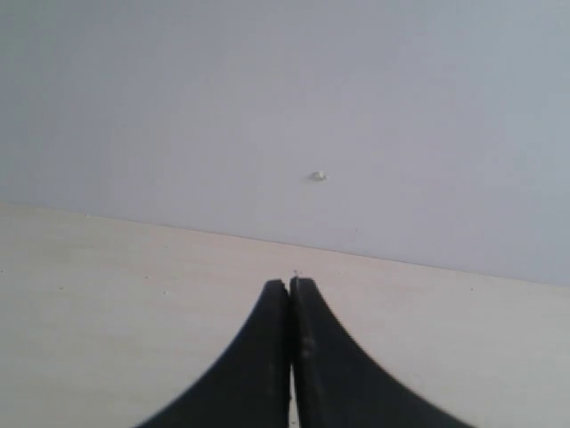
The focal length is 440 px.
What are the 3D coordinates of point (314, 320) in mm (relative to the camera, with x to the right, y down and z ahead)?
(7, 26, 92)

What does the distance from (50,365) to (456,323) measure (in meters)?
0.482

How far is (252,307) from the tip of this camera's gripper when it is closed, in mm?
426

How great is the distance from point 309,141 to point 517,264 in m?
0.419

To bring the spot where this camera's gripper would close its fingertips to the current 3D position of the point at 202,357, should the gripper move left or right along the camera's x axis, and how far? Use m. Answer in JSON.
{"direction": "left", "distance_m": 0.081}

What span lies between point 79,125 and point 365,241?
0.456m

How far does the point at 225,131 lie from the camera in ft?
2.020

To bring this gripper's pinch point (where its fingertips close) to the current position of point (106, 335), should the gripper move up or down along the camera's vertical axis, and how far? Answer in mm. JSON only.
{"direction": "down", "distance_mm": 108}

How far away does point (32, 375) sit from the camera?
0.374 m

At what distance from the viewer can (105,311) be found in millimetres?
469

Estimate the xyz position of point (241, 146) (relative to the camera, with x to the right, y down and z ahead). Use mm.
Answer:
(-60, -68, 626)

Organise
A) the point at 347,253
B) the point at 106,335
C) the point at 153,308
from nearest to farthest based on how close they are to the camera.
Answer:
the point at 106,335 → the point at 153,308 → the point at 347,253

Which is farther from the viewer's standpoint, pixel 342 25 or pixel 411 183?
pixel 411 183

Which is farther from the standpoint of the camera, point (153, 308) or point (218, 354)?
point (153, 308)

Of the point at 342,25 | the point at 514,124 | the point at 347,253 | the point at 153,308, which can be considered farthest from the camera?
the point at 347,253

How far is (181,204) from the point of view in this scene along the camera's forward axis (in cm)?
66.3

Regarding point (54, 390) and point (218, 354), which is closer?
point (54, 390)

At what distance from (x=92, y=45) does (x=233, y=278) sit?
34.8 centimetres

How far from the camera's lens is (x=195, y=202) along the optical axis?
0.662 m

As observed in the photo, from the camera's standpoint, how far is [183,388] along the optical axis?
0.394m

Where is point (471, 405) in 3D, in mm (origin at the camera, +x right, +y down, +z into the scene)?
(192, 215, 451)

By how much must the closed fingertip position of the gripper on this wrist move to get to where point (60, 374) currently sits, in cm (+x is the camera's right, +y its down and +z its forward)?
(-19.4, 12.3, 26.3)

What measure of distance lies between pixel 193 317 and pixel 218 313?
30 mm

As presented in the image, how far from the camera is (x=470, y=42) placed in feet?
1.900

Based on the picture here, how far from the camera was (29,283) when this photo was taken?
48.9cm

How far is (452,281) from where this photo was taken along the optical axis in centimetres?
71.1

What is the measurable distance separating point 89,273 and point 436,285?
1.627 feet
